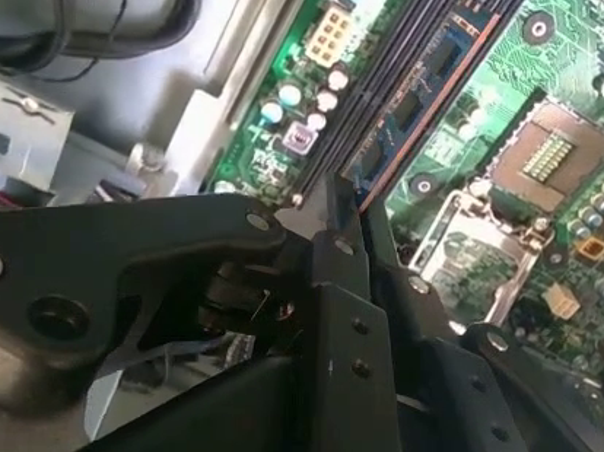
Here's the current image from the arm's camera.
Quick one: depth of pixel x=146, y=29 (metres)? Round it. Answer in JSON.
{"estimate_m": 0.23}

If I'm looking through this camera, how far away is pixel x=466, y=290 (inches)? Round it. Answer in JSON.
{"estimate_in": 11}

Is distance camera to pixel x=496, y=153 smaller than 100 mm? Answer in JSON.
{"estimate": false}

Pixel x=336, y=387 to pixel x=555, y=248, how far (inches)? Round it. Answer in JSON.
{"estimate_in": 8}

